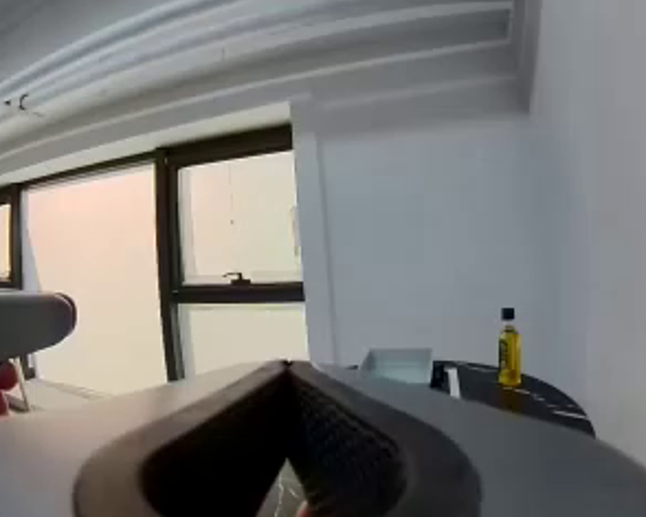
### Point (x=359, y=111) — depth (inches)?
Approximately 54.8 in.

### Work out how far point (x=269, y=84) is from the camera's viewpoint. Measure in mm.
The camera is 1442 mm from point (x=269, y=84).

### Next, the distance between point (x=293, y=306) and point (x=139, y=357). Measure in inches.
My estimate is 46.0 in.

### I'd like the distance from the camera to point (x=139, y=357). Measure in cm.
Its depth is about 206.2 cm.

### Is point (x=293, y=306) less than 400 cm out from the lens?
yes

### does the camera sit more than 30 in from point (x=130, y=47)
yes

